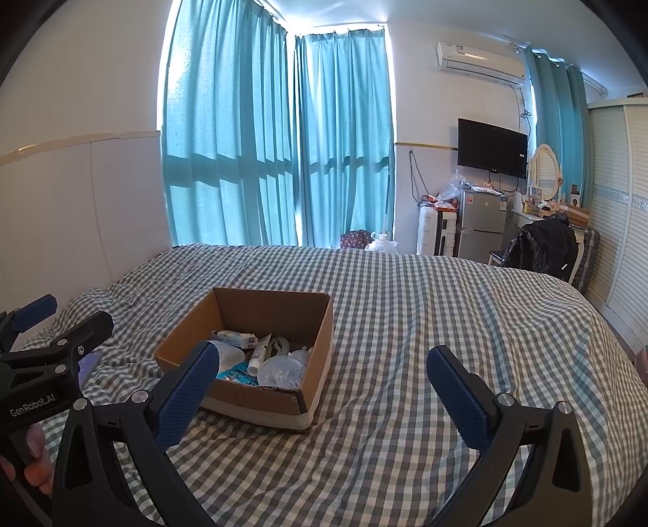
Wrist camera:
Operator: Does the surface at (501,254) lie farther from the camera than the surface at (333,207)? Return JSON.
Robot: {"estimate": false}
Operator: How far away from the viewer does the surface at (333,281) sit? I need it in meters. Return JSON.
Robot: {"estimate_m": 0.60}
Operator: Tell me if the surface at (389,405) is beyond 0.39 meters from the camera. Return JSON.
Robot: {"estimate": false}
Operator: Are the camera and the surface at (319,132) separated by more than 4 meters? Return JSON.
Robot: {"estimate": false}
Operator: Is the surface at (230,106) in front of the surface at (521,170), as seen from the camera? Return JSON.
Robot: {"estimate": true}
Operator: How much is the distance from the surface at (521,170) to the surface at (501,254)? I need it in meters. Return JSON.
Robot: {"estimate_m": 1.03}
